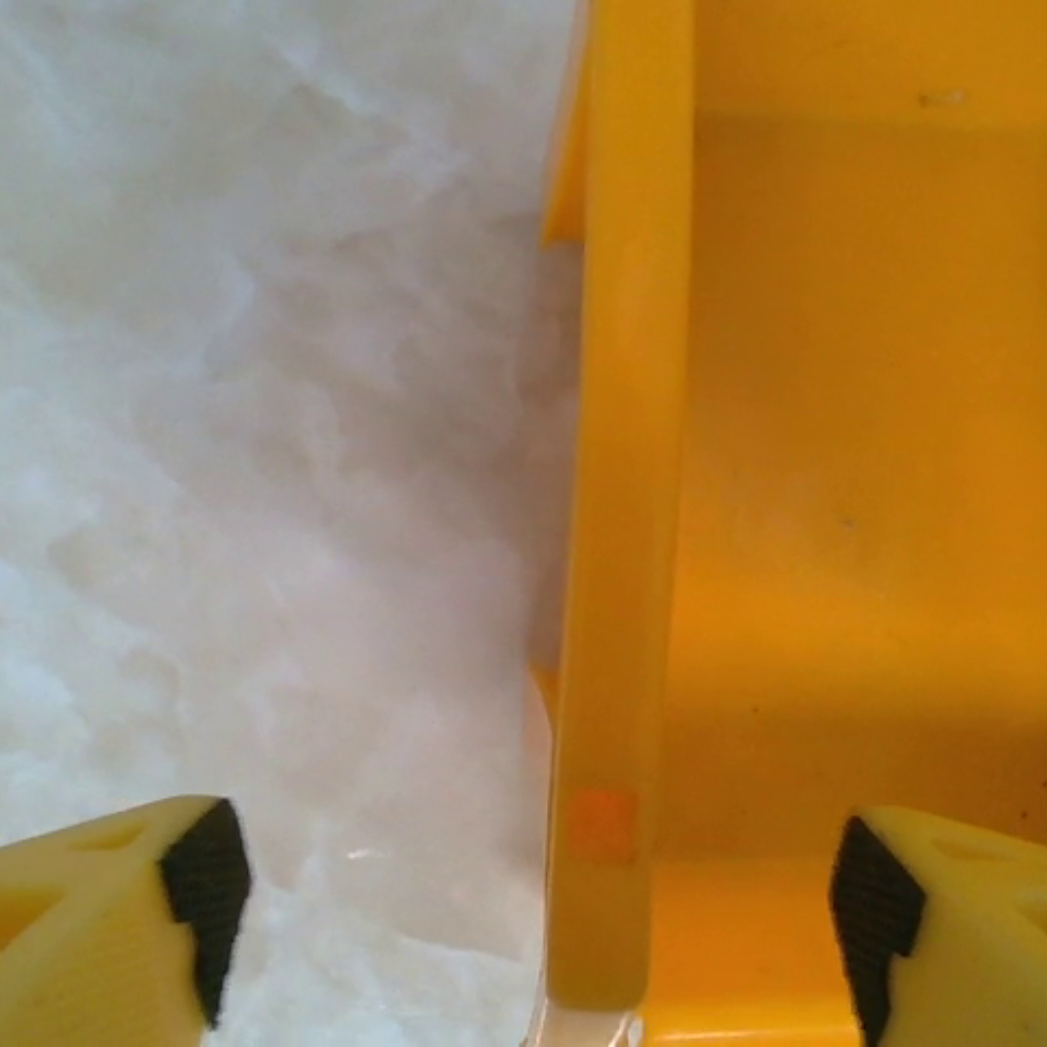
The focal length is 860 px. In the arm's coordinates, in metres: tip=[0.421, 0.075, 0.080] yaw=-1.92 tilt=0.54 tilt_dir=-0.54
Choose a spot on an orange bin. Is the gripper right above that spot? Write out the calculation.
Orange bin: pixel (906, 550)
Spot straight below the gripper: (538, 844)
Gap right in the picture ≈ 0.077 m
Gap up in the picture ≈ 0.036 m
Picture right, in the arm's axes = (cos(yaw), sin(yaw)) = (cos(-1.92), sin(-1.92)) = (-0.342, -0.940)
Picture up, in the arm's axes = (-sin(yaw), cos(yaw)) = (0.940, -0.342)
Move = gap right × picture right + gap up × picture up = 0.077 × (-0.342, -0.940) + 0.036 × (0.940, -0.342) = (0.008, -0.085) m
Target = tip + move = (0.421, 0.075) + (0.008, -0.085) = (0.429, -0.010) m
Length of the move = √(0.008² + (-0.085)²) = 0.085 m
Lined up (within 0.02 m)? 0.085 ≥ 0.02, so no
